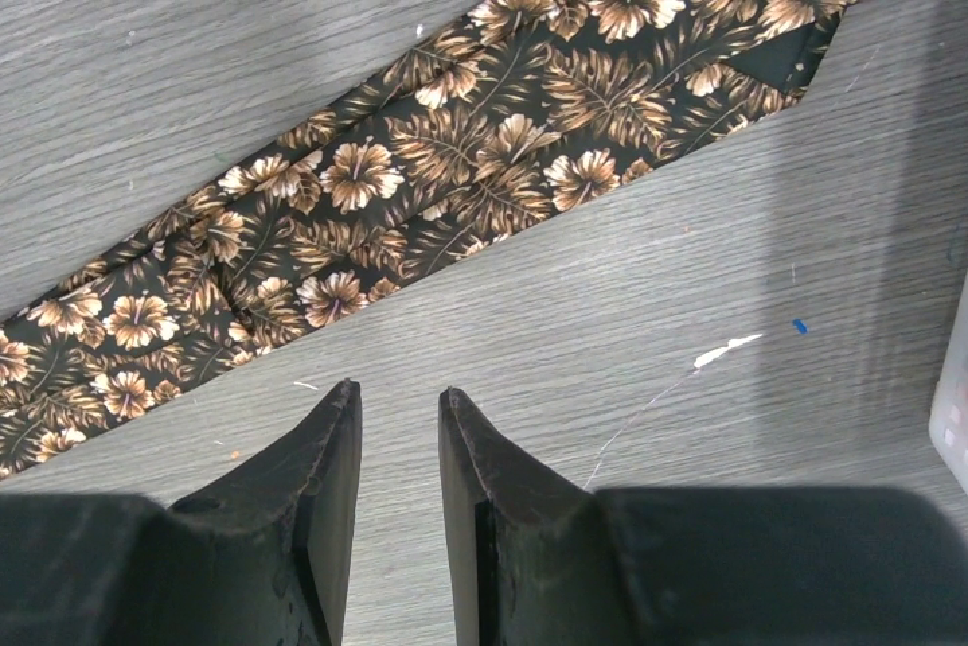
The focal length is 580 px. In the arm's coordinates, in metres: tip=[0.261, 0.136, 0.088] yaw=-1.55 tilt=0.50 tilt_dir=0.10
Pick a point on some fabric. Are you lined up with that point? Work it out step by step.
Fabric: pixel (557, 94)
Where the gripper would land: (409, 303)
Gap right in the picture ≈ 0.048 m
Gap up in the picture ≈ 0.074 m
Picture right, in the arm's axes = (cos(yaw), sin(yaw)) = (cos(-1.55), sin(-1.55)) = (0.021, -1.000)
Picture up, in the arm's axes = (-sin(yaw), cos(yaw)) = (1.000, 0.021)
Move = gap right · picture right + gap up · picture up = 0.048 · (0.021, -1.000) + 0.074 · (1.000, 0.021) = (0.075, -0.046) m
New position = tip + move = (0.261, 0.136) + (0.075, -0.046) = (0.336, 0.090) m
Length of the move = √(0.075² + (-0.046)²) = 0.088 m
Lined up (within 0.02 m)? 0.088 ≥ 0.02, so no
